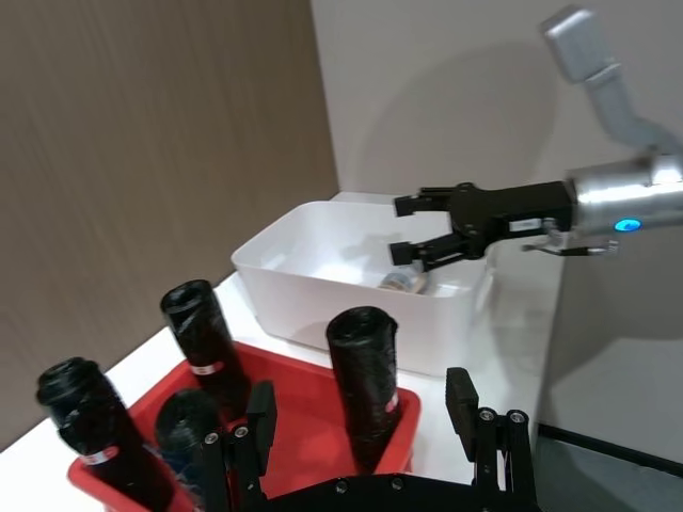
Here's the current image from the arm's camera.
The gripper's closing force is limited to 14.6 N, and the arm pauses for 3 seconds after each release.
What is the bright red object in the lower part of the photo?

It is a shallow red tray or bin.

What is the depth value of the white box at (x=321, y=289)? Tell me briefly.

About 44.9 centimetres from the camera.

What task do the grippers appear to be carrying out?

They appear to be sorting or moving objects between two containers.

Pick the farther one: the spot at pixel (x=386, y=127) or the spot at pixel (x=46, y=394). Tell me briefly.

The spot at pixel (x=386, y=127), by depth.

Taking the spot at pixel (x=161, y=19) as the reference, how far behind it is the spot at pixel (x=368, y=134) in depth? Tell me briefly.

Just about 32.3 centimetres.

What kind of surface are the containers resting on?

They are resting on a plain white tabletop.

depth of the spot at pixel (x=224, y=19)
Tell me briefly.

Estimated at 63.4 centimetres.

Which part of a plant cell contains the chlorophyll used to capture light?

The chloroplast contains the chlorophyll.

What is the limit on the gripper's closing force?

The closing force is limited to 14.6 N.

